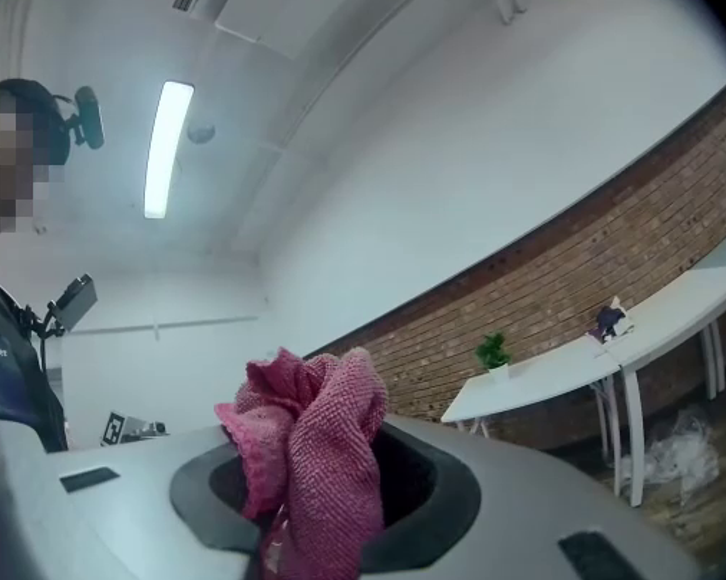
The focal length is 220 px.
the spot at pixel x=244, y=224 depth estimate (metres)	2.47
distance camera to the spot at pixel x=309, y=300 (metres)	2.33
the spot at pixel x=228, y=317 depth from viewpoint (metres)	2.38
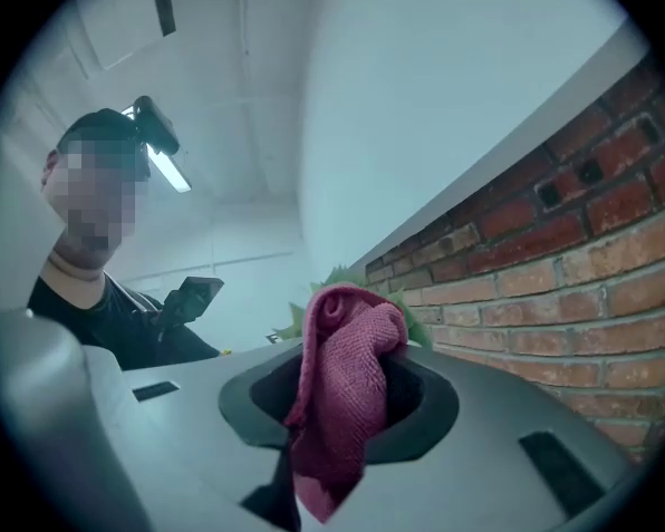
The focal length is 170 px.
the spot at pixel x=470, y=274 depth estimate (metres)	0.31
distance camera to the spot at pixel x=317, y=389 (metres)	0.08
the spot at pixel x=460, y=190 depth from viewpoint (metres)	0.21
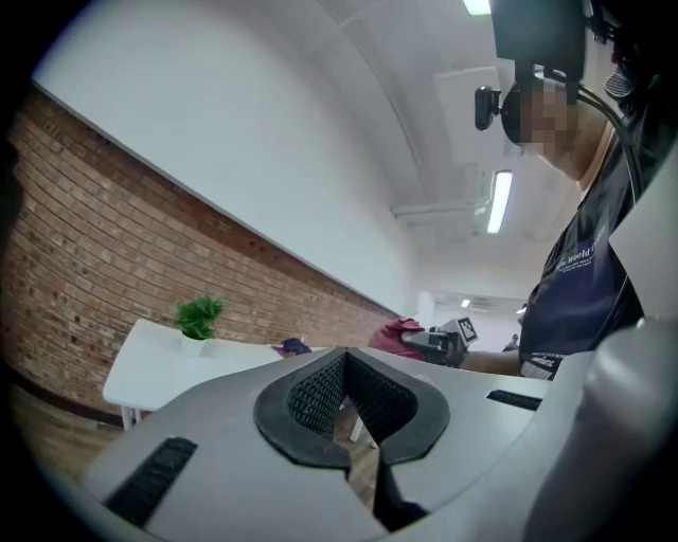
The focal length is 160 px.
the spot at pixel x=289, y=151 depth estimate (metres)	0.95
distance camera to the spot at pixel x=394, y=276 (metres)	2.62
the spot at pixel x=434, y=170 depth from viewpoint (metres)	1.81
